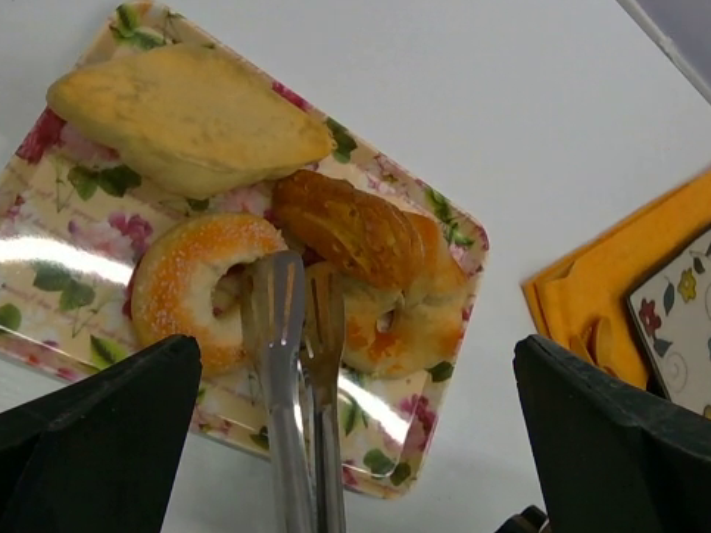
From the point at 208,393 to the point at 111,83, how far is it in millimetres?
172

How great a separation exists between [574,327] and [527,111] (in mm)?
190

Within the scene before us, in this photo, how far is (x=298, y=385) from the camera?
29.3 centimetres

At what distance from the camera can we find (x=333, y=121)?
0.390 m

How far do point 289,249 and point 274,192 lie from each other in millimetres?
41

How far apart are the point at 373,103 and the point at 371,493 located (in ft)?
0.877

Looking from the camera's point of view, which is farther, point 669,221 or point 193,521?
point 669,221

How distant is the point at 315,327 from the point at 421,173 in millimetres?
167

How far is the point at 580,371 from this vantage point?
0.112 metres

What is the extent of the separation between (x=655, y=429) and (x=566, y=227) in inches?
17.42

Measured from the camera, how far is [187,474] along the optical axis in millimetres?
324

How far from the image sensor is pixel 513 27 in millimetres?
500

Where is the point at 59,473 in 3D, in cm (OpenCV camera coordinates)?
(-4.3, 3.0, 8.5)

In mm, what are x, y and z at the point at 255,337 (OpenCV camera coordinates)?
(-53, 38, 307)

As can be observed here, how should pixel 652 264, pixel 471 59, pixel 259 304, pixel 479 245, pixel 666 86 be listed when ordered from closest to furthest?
pixel 259 304 < pixel 479 245 < pixel 471 59 < pixel 652 264 < pixel 666 86

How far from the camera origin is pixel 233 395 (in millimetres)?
340

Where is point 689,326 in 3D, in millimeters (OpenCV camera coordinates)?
(330, 59, 551)

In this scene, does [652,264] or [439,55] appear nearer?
[439,55]

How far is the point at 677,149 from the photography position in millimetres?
598

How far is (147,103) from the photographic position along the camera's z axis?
28.5 centimetres

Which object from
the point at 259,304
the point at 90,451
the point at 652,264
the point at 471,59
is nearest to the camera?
the point at 90,451

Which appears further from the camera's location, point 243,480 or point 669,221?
point 669,221

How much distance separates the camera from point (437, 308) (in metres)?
0.380
